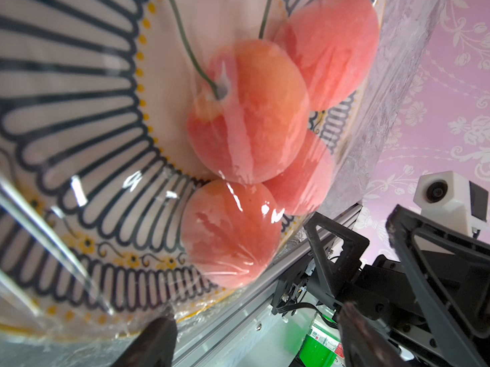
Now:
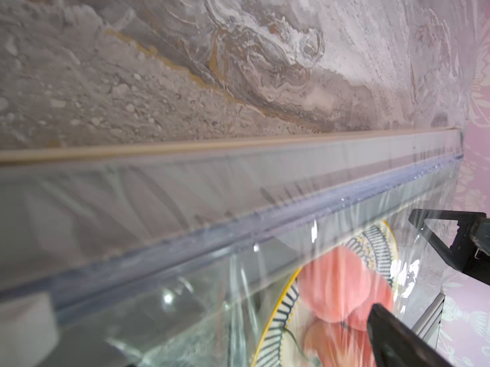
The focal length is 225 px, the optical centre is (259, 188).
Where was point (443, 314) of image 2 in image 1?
[357, 223]
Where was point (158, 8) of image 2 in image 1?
out of view
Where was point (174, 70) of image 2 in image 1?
out of view
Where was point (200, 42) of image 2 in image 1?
out of view
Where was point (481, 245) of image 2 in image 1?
moved
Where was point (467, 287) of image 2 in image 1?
[383, 198]
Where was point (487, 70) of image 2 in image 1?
out of view
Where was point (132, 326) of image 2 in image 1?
moved
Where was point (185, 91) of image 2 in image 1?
out of view
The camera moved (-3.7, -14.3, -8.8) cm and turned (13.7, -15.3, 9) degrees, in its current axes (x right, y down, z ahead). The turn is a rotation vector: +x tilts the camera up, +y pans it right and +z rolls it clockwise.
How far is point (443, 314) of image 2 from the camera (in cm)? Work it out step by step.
Match in image 1: (357, 223)
Lens distortion: small, but non-square pixels can throw off triangulation
Depth ≈ 60.8 cm
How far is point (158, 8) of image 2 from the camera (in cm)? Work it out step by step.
Match in image 1: out of view, so can't triangulate
Depth ≈ 10.2 cm
